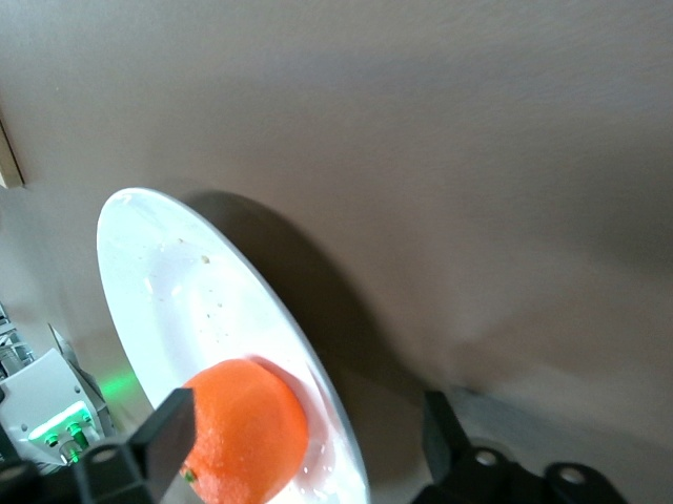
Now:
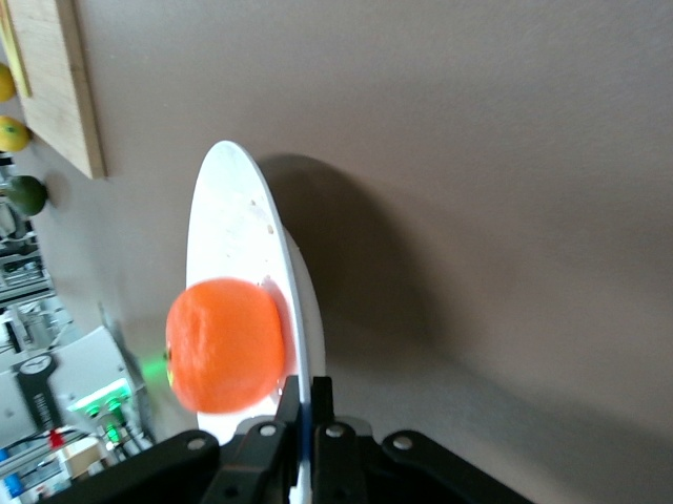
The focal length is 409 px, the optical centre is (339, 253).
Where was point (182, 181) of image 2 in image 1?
[93, 175]
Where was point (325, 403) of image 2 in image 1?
on the gripper
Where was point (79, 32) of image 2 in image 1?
out of view
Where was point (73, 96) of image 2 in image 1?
out of view
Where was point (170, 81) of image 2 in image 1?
[59, 62]
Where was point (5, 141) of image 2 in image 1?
out of view
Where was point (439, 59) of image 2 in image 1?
out of view
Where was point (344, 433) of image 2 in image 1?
on the gripper
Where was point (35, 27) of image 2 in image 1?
out of view
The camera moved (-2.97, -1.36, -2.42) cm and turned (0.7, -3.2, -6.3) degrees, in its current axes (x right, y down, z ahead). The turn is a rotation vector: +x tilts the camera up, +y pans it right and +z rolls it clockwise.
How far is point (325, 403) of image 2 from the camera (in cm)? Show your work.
Same point in image 1: it moves with the camera, so can't triangulate
Depth by eye ≈ 13.6 cm
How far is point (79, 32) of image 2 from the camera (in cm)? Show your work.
Same point in image 1: out of view, so can't triangulate
Depth by eye ≈ 42.2 cm
